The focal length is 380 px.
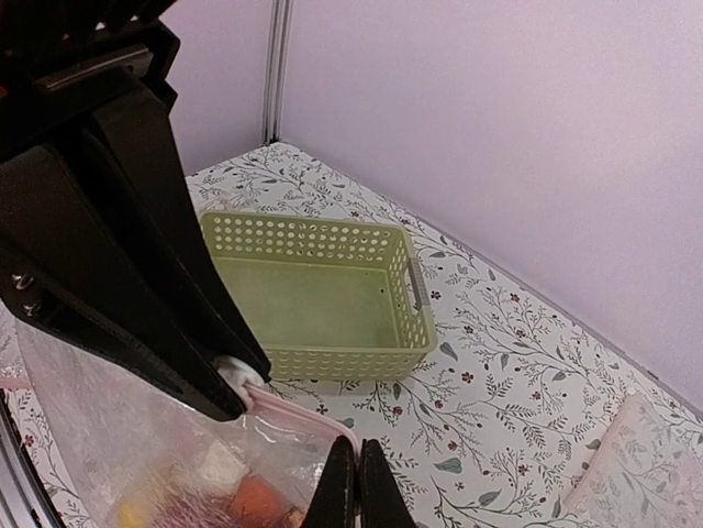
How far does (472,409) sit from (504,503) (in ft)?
0.413

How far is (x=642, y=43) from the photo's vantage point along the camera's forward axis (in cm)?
33.6

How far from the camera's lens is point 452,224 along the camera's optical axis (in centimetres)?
68.8

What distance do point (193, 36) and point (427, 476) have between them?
2.525ft

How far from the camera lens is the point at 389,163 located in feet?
2.344

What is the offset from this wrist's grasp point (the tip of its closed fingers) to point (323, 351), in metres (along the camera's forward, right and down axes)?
(0.277, -0.031, 0.037)

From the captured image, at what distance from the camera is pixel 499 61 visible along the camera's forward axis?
48.6cm

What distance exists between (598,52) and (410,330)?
0.466 metres

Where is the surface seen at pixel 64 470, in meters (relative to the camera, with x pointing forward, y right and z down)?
(0.273, -0.307, 0.221)

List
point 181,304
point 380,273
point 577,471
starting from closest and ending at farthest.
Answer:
point 181,304 < point 577,471 < point 380,273

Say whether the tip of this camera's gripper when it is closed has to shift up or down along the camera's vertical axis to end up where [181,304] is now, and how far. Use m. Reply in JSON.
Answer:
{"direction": "up", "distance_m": 0.041}

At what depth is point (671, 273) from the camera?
17.35 inches

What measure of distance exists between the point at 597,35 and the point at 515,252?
38.8 cm

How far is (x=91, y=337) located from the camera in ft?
0.277

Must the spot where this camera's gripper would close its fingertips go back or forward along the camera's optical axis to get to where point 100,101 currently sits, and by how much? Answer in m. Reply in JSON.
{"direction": "back", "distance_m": 0.028}

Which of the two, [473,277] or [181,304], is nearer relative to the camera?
[181,304]

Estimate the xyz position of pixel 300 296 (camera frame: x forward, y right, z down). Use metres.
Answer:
(0.510, -0.071, 0.047)

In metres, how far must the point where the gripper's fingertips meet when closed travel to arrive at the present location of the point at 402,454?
0.326

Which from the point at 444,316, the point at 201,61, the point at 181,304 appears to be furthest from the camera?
the point at 201,61

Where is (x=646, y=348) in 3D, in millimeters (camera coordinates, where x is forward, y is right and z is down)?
(515, 525, 153)

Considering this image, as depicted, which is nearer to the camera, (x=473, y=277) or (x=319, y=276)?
(x=319, y=276)

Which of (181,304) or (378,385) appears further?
(378,385)

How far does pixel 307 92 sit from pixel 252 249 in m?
0.419

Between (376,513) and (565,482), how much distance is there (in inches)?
18.03

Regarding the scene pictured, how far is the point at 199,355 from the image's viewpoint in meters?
0.082

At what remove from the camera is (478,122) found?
0.560 meters

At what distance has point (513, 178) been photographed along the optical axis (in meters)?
0.566
